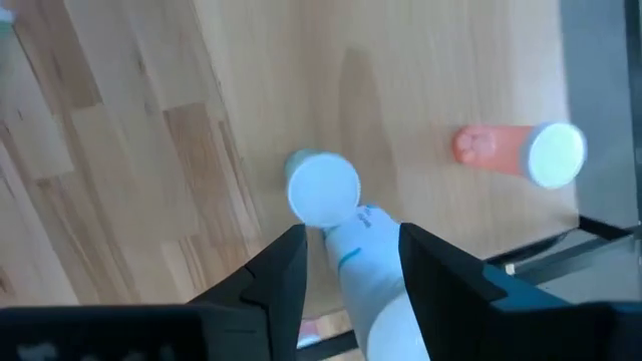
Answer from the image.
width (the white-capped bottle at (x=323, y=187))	26 millimetres
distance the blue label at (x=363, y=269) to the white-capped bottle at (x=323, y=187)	33 millimetres
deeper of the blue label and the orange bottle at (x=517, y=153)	The orange bottle
